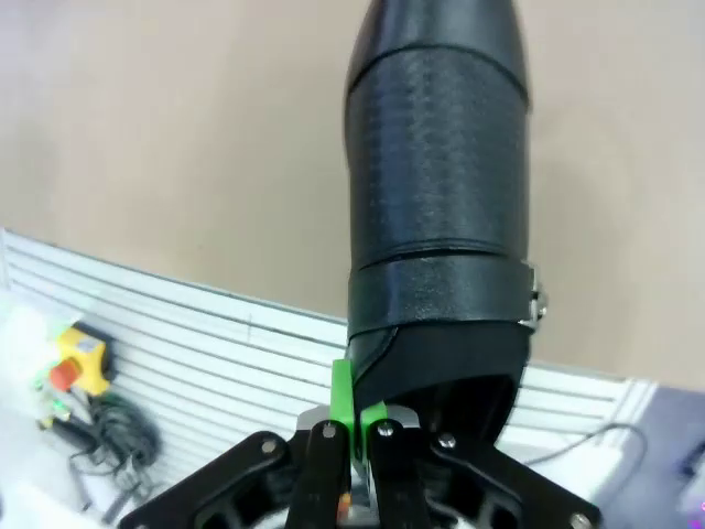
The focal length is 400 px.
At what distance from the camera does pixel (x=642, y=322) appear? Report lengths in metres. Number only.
0.247
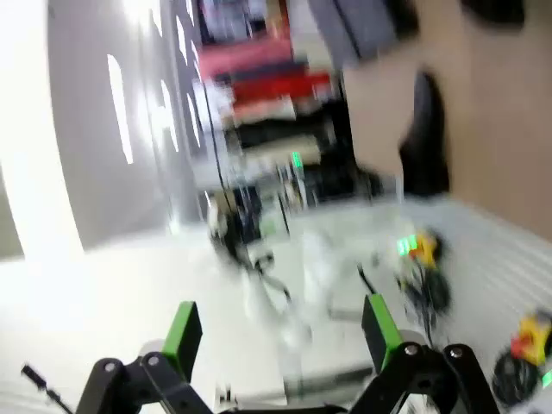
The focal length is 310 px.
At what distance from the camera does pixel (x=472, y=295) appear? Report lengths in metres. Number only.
0.740
